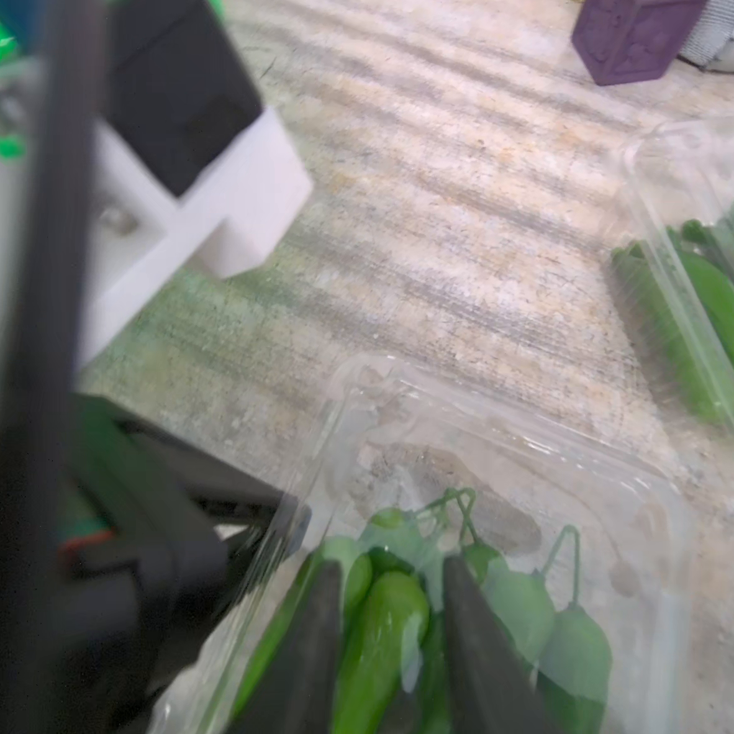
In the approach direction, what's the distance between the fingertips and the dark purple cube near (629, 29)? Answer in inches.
Around 11.2 in forward.

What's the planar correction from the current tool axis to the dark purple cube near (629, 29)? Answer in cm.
The gripper should go 16.1 cm right and 14.4 cm up.

